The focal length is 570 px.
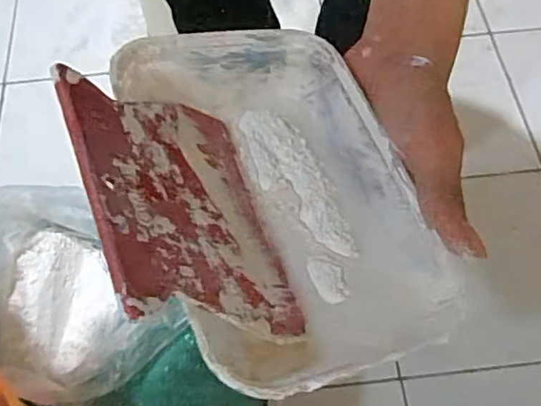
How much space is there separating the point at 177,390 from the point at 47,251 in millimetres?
181

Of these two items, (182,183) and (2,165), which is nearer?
(182,183)

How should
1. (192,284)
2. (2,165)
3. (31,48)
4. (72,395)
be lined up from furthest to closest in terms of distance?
(31,48) > (2,165) > (72,395) > (192,284)

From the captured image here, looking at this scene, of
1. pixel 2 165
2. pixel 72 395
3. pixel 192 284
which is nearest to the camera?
pixel 192 284

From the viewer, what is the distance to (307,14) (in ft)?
3.784

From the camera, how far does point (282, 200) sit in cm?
27.9

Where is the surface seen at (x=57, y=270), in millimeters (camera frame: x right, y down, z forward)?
(-202, 63, 537)

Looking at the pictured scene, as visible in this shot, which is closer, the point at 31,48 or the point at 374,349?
the point at 374,349

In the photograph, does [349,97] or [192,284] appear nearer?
[192,284]

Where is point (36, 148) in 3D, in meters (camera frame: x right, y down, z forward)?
(-0.396, -0.092, 0.965)

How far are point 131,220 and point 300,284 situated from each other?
0.095 metres

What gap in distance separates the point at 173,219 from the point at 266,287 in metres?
0.051

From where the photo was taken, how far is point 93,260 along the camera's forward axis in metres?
0.562

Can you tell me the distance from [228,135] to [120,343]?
0.264 m

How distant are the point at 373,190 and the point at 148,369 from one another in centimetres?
31.8

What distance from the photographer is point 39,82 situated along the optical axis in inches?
39.38

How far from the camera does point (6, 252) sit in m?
0.522

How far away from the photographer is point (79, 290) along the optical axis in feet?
1.805

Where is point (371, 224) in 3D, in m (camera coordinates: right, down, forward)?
(0.049, 0.010, 0.275)

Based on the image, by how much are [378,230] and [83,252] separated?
0.376 meters

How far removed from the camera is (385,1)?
11.98 inches

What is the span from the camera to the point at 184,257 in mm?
210

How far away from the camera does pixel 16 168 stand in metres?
0.939
